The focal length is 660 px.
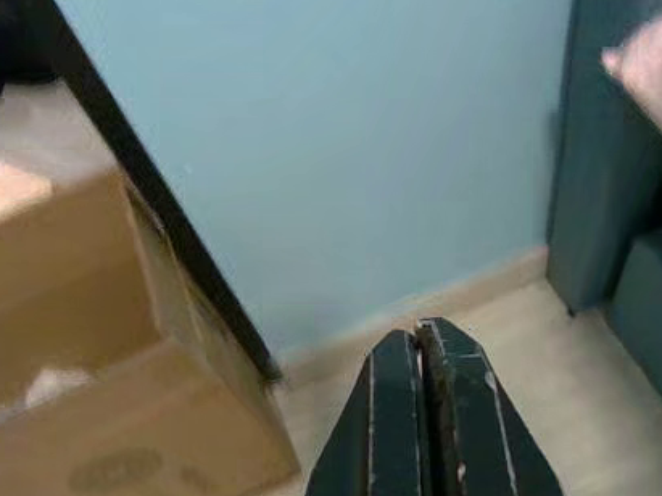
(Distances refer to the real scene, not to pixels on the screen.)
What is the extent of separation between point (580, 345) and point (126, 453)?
559mm

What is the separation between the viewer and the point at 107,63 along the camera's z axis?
1.617 ft

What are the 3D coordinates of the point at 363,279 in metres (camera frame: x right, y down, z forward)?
(0.039, 0.038, 0.785)

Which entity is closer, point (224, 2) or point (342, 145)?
point (224, 2)

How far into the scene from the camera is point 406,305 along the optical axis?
86.1cm

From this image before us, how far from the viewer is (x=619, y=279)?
0.791 metres

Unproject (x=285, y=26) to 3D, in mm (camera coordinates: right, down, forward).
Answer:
(-33, -168, 510)

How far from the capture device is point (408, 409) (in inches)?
3.08

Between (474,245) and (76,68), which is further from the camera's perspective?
(474,245)

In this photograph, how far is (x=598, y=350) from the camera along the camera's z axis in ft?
2.679

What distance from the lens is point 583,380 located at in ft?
2.626

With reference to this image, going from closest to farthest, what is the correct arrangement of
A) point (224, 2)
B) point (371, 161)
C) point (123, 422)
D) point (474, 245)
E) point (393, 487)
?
point (393, 487)
point (224, 2)
point (123, 422)
point (371, 161)
point (474, 245)

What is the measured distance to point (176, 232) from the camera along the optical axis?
634 millimetres

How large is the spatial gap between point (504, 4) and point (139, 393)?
1.430 ft

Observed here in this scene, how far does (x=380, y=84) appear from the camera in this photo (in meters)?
0.573

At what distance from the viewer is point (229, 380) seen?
2.008 feet

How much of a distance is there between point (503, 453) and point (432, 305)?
2.653 ft

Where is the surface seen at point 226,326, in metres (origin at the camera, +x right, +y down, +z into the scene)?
(-0.118, 0.089, 0.756)

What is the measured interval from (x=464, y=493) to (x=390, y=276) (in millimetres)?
736

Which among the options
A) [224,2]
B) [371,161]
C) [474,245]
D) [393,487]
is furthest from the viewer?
[474,245]

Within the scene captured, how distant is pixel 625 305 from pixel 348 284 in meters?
0.336

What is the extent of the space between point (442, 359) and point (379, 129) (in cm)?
54.1
